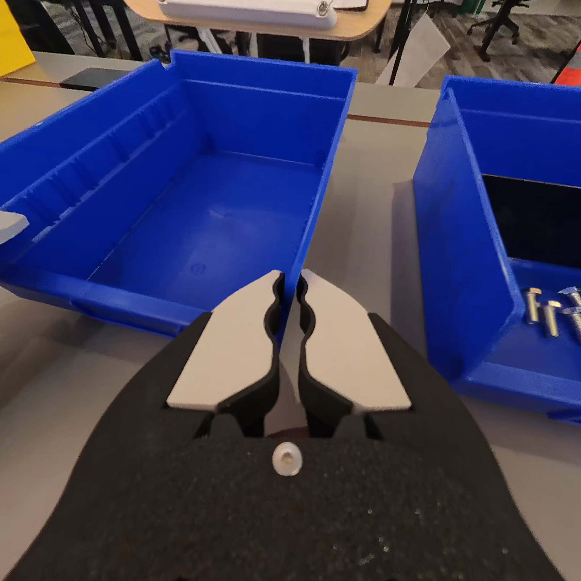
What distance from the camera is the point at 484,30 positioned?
3.626 meters

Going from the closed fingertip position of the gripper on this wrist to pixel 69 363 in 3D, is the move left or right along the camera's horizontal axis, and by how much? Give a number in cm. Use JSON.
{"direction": "left", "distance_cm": 16.5}

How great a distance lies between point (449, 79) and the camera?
0.242 metres

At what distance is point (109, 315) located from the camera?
15.6 cm

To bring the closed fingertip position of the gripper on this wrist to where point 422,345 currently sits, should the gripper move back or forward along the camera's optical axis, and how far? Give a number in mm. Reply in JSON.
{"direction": "forward", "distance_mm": 53}

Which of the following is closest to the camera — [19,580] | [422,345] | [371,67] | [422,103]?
[19,580]

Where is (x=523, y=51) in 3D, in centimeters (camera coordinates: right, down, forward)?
(295.3, -303.4, 309.6)

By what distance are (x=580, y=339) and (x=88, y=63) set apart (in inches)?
36.81

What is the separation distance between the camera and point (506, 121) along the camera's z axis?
0.861 feet

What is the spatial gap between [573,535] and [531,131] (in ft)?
1.147

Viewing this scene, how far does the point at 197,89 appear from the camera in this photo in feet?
0.948

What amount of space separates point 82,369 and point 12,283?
72 mm

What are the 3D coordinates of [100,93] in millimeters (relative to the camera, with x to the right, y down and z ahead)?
(-163, -170, 210)

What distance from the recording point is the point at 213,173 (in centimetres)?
31.4

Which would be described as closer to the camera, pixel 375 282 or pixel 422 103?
pixel 375 282

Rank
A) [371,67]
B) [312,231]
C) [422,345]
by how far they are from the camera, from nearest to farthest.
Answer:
[312,231] < [422,345] < [371,67]

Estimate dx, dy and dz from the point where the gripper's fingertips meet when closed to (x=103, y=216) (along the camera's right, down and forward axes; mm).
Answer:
(-172, -59, 82)

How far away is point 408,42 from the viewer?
1.697 metres

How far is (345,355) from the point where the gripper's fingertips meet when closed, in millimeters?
75

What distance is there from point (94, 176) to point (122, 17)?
9.818ft

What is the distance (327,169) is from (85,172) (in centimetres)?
20.5

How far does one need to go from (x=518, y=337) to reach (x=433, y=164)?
172 millimetres

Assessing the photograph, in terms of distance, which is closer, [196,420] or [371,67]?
[196,420]

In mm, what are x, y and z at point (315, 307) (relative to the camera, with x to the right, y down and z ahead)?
(10, 7, 97)

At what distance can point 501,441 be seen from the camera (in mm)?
160

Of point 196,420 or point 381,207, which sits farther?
point 381,207

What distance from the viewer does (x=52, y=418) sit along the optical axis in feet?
0.535
